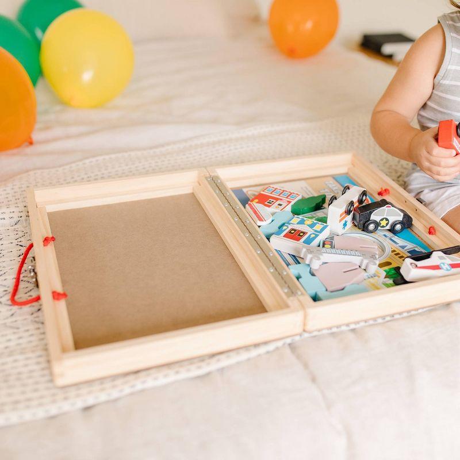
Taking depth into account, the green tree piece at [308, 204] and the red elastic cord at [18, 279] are 40.3 centimetres apart.
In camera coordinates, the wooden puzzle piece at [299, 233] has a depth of 106.4 centimetres.
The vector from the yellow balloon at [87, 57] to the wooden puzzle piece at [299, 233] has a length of 56.4 centimetres.
